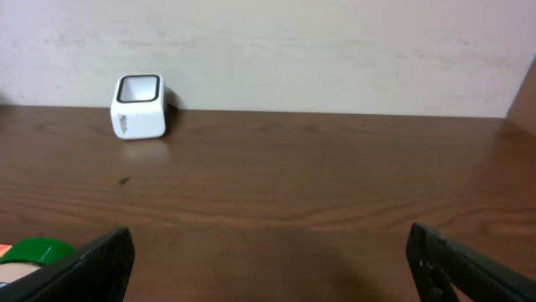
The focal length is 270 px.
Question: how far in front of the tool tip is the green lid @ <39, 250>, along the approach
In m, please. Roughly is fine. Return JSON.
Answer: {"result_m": 0.09}

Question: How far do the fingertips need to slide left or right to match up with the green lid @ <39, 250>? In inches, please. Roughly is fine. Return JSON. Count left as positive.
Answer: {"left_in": 7}

